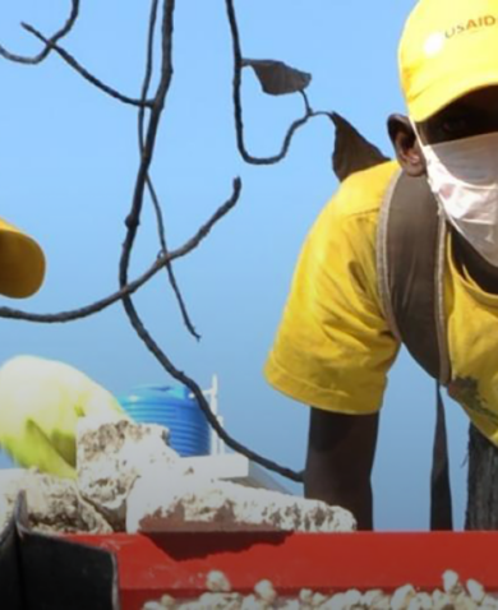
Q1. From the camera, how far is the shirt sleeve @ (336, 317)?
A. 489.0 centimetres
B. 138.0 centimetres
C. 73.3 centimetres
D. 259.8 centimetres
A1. D. 259.8 centimetres

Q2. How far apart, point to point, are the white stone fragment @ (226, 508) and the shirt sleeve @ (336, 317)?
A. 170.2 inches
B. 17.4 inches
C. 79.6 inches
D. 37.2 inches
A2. B. 17.4 inches

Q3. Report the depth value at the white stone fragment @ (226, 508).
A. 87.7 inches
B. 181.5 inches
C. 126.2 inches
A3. A. 87.7 inches

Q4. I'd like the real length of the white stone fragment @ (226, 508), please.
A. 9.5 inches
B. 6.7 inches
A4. A. 9.5 inches

